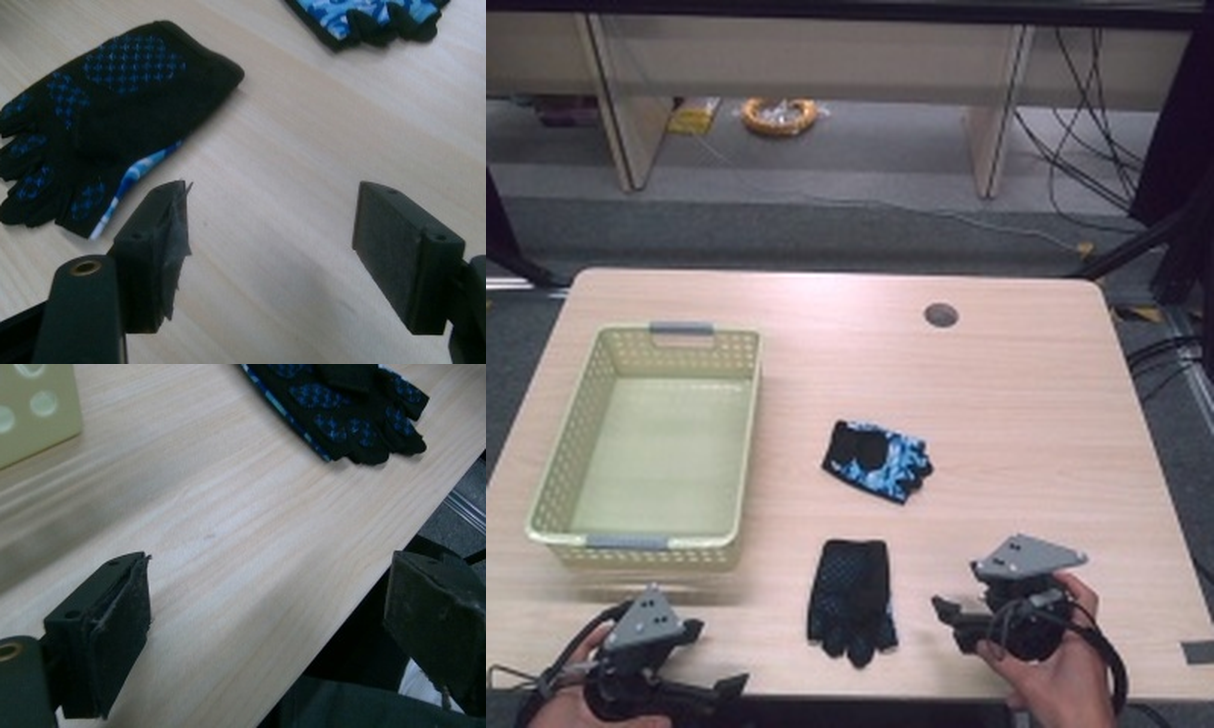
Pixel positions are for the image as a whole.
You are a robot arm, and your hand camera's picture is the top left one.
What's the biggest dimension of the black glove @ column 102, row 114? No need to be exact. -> 0.13 m
